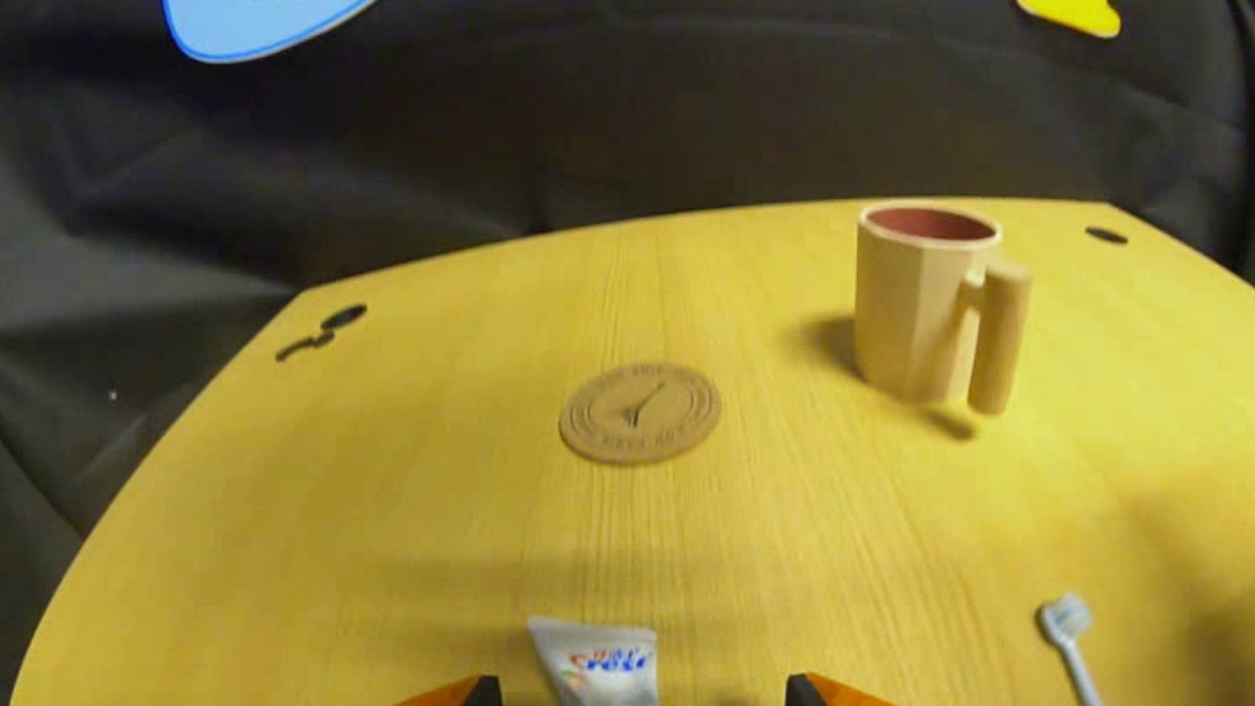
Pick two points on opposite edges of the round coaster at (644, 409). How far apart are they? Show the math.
Physical span ≈ 9.4 cm
Edges: (562, 413), (719, 413)
Span in pixels = 719 - 562 = 157 px
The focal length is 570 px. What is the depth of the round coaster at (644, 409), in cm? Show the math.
Distance from the camera = focal length · physical span / span in pixels = 570 · 9.4 / 157 = 34.1 cm
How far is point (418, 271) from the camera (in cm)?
62.8
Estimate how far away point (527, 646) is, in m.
0.213
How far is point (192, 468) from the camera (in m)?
0.356
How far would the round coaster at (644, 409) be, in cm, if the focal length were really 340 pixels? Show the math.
Distance from the camera = focal length · physical span / span in pixels = 340 · 9.4 / 157 = 20.4 cm
